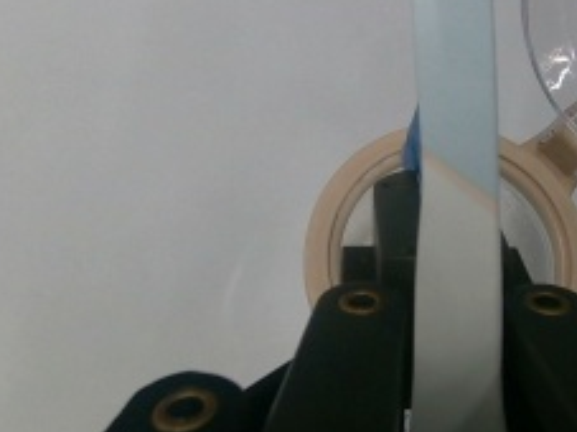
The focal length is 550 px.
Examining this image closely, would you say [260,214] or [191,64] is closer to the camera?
[260,214]

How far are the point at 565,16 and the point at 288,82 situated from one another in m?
0.157

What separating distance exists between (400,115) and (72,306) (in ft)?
0.542

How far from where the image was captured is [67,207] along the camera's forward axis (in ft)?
0.852

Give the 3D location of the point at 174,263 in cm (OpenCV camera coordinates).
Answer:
(-4.7, 2.0, 24.9)

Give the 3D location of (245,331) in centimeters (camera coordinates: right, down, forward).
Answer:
(-1.7, 4.9, 23.9)

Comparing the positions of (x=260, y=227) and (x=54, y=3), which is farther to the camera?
(x=54, y=3)

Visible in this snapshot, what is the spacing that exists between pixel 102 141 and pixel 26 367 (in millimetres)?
101

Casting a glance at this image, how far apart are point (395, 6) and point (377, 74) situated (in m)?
0.039

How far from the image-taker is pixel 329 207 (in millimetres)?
152

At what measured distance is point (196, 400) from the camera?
0.217 feet

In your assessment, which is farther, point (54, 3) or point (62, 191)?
point (54, 3)

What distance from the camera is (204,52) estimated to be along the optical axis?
0.272m

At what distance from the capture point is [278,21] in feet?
0.897

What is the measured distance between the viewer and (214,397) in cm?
6.6

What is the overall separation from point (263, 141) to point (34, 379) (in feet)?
0.449

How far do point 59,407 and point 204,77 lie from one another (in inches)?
6.08

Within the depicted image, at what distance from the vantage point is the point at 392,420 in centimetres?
5.6

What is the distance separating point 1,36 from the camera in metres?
0.283

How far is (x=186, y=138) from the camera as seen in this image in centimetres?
26.2

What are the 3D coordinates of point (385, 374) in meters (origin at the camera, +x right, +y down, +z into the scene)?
(0.011, 0.019, 0.064)
